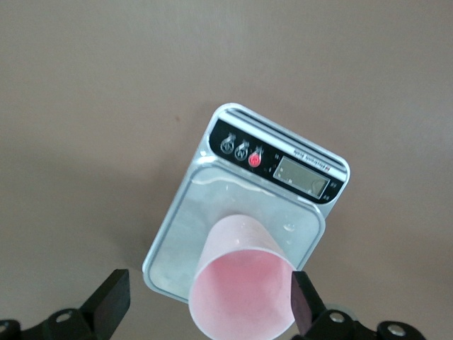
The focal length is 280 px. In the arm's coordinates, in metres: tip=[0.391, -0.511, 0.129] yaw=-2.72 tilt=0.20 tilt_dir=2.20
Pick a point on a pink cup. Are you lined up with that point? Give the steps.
Pink cup: at (252, 315)
Where the gripper would land: (211, 259)
Gap right in the picture ≈ 0.027 m
Gap up in the picture ≈ -0.052 m
Picture right, in the arm's axes = (cos(yaw), sin(yaw)) = (cos(-2.72), sin(-2.72)) = (-0.912, -0.409)
Picture up, in the arm's axes = (-sin(yaw), cos(yaw)) = (0.409, -0.912)
Move = gap right × picture right + gap up × picture up = 0.027 × (-0.912, -0.409) + (-0.052) × (0.409, -0.912) = (-0.046, 0.036) m
Goal = tip + move = (0.391, -0.511) + (-0.046, 0.036) = (0.345, -0.475) m
Length of the move = √((-0.046)² + 0.036²) = 0.058 m
Lined up (within 0.02 m)? 0.058 ≥ 0.02, so no
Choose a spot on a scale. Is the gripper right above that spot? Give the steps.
Scale: at (252, 168)
Where the gripper would land: (211, 259)
Gap right in the picture ≈ 0.038 m
Gap up in the picture ≈ 0.036 m
Picture right, in the arm's axes = (cos(yaw), sin(yaw)) = (cos(-2.72), sin(-2.72)) = (-0.912, -0.409)
Picture up, in the arm's axes = (-sin(yaw), cos(yaw)) = (0.409, -0.912)
Move = gap right × picture right + gap up × picture up = 0.038 × (-0.912, -0.409) + 0.036 × (0.409, -0.912) = (-0.020, -0.048) m
Goal = tip + move = (0.391, -0.511) + (-0.020, -0.048) = (0.371, -0.559) m
Length of the move = √((-0.020)² + (-0.048)²) = 0.052 m
Lined up (within 0.02 m)? 0.052 ≥ 0.02, so no
